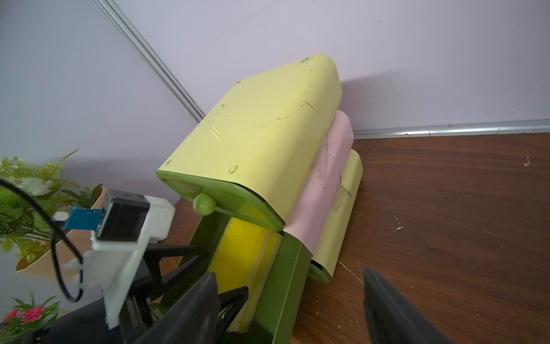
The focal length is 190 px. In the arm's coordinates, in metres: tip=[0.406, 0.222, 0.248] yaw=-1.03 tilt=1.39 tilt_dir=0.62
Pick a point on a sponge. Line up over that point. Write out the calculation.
Sponge: at (241, 246)
Going straight down, the gripper lands: below the picture
Gap right in the picture ≈ -0.107 m
Gap up in the picture ≈ 0.103 m
Picture right, in the arm's axes = (cos(yaw), sin(yaw)) = (cos(-1.03), sin(-1.03)) = (0.515, -0.857)
Picture up, in the arm's axes = (-sin(yaw), cos(yaw)) = (0.857, 0.515)
Move = gap right · picture right + gap up · picture up = -0.107 · (0.515, -0.857) + 0.103 · (0.857, 0.515) = (0.033, 0.145) m
New position = tip + move = (0.406, 0.222) + (0.033, 0.145) = (0.439, 0.367) m
Length of the move = √(0.033² + 0.145²) = 0.149 m
Lined up before moving (within 0.02 m)? 0.149 ≥ 0.02, so no
